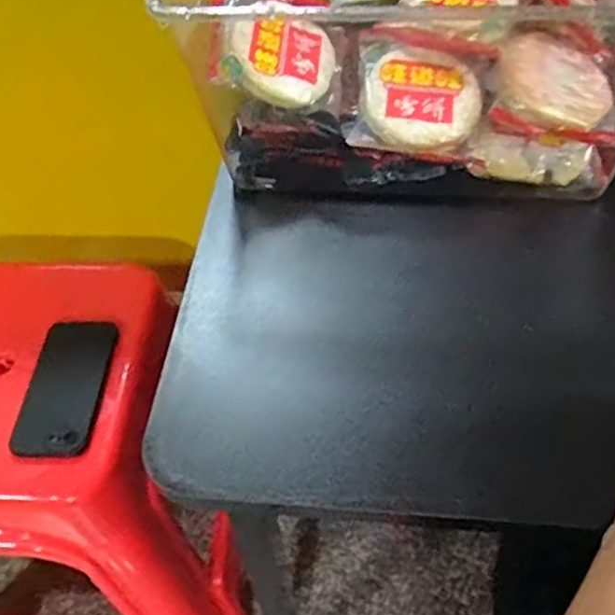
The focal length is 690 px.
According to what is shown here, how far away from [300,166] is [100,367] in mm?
329

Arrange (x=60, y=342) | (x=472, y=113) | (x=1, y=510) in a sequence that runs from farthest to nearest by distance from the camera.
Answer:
(x=60, y=342) > (x=1, y=510) > (x=472, y=113)

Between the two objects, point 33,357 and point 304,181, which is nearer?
point 304,181

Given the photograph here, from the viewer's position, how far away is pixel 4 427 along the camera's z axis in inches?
25.65

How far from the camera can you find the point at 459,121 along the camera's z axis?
0.430m

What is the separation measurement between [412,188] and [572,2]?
15.6 cm

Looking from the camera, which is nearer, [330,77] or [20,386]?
[330,77]

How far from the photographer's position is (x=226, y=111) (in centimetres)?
59.9

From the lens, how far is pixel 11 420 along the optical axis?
656 millimetres

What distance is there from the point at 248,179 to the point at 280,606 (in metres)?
0.741

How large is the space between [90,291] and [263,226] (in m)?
0.336

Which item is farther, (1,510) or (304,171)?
(1,510)

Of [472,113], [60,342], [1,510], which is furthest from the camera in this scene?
[60,342]

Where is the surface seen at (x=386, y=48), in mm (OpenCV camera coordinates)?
(54, -175, 459)

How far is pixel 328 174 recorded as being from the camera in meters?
0.471

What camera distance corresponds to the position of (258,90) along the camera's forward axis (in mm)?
437

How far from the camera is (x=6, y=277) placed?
748 millimetres

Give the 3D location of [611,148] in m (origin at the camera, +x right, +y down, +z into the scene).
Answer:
(0.198, -0.104, 0.445)

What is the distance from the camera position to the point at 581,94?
44.2 centimetres

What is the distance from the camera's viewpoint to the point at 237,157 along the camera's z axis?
0.479 meters

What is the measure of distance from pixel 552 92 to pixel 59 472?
1.679 feet

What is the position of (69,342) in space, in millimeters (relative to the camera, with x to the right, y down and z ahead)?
(-243, 35, 702)

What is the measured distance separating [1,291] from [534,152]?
56.6 cm
